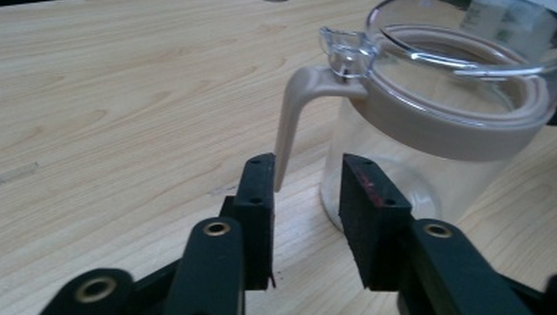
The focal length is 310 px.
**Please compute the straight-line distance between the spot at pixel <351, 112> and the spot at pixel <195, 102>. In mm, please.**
Close to 151 millimeters.

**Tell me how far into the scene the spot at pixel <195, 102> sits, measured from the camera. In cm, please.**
Approximately 24.9 centimeters.

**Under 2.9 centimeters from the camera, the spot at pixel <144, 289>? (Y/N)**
N

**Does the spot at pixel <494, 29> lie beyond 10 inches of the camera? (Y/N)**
N

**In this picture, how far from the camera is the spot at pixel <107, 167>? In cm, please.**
It's about 19.7 centimeters away.

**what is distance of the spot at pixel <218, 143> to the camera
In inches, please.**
I'd say 8.7 inches.

